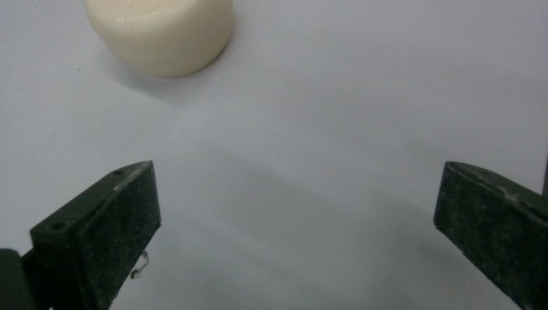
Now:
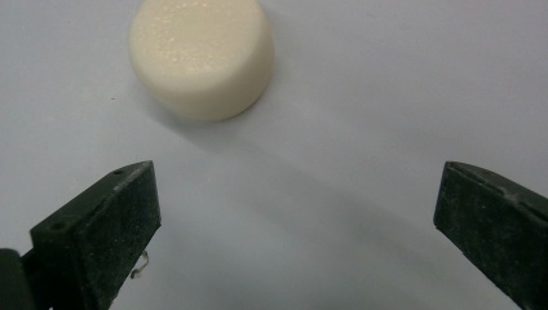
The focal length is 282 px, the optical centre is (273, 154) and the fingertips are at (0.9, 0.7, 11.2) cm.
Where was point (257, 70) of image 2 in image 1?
[214, 10]
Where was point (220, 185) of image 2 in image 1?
[188, 137]
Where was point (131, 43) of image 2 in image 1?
out of view
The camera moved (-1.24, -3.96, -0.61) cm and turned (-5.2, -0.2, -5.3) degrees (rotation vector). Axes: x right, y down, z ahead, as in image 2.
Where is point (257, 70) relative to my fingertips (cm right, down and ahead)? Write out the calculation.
Same point in image 1: (214, 10)
Lens distortion: small
With the camera's turn undone = (214, 10) rotated by (5.2, 0.2, 5.3) degrees = (227, -29)
Shift in y = -29 − 70 = -99 px
Pixels from centre = -29 − 154 = -183 px
Depth = (focal length × move down − pixels from centre × move ahead) ÷ shift = (282 × (-3.96) − (-183) × (-0.61)) ÷ (-99) = (-1116.72 − 111.63) ÷ (-99) = -1228.35 ÷ (-99) = 12.4 cm
Right of the camera = (x − centre x) × depth ÷ focal length = (257 − 273) × 12.4 ÷ 282 = -0.7 cm
Down from the camera = (y − centre y) × depth ÷ focal length = (70 − 154) × 12.4 ÷ 282 = -3.7 cm
Offset = (right, down, depth) − fingertips = (-0.7, -3.7, 12.4) − (0.9, 0.7, 11.2) = (-1.6, -4.4, 1.2) cm
Between the fingers? no
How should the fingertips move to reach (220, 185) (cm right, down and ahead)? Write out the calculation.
Same point in image 1: (188, 137)
Lens distortion: small
With the camera's turn undone = (188, 137) rotated by (5.2, 0.2, 5.3) degrees = (191, 103)
Shift in y = 103 − 185 = -82 px
Pixels from centre = 103 − 154 = -51 px
Depth = (focal length × move down − pixels from centre × move ahead) ÷ shift = (282 × (-3.96) − (-51) × (-0.61)) ÷ (-82) = (-1116.72 − 31.11) ÷ (-82) = -1147.83 ÷ (-82) = 14.0 cm
Right of the camera = (x − centre x) × depth ÷ focal length = (220 − 273) × 14.0 ÷ 282 = -2.6 cm
Down from the camera = (y − centre y) × depth ÷ focal length = (185 − 154) × 14.0 ÷ 282 = 1.5 cm
Offset = (right, down, depth) − fingertips = (-2.6, 1.5, 14.0) − (0.9, 0.7, 11.2) = (-3.5, 0.8, 2.8) cm
Between the fingers? no
